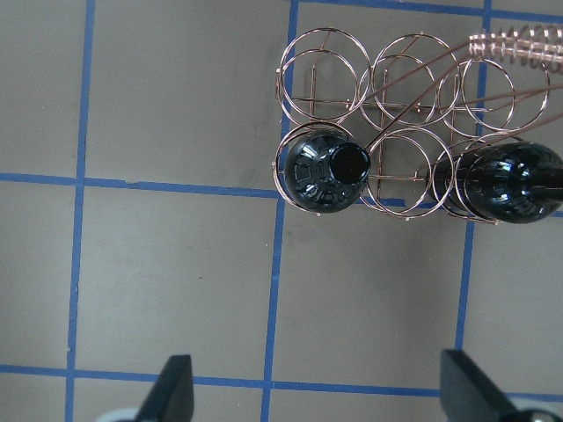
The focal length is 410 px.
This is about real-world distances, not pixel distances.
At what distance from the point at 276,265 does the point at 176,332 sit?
0.149m

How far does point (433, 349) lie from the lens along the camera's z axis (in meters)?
0.509

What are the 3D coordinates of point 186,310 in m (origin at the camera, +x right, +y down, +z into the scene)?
(-0.124, 0.126, 0.500)

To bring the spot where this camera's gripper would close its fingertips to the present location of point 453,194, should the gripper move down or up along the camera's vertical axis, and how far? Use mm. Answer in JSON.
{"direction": "up", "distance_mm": 74}

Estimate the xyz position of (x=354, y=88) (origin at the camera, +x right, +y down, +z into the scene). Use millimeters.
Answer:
(83, -146, 495)

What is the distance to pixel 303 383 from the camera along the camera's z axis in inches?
20.01

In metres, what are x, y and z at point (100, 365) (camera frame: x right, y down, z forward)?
(-0.230, 0.194, 0.502)

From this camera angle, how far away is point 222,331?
0.503 metres

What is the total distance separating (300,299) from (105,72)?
36.1 centimetres

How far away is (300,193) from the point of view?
1.095 ft

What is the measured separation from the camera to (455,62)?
480mm

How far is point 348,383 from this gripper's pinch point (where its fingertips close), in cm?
39.0

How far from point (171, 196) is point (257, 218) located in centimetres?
10.8

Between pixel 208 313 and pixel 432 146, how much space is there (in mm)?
343

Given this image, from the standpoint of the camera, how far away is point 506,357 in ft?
1.679

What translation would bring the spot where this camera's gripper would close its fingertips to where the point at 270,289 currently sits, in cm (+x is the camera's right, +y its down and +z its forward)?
(-3.1, 4.0, 34.2)

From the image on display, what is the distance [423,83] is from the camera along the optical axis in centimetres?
49.4

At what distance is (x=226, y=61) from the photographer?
19.16 inches

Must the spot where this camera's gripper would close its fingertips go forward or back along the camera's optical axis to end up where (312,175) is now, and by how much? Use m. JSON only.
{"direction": "forward", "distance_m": 0.149}

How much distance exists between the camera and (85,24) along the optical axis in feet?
1.576

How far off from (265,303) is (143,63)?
12.79 inches
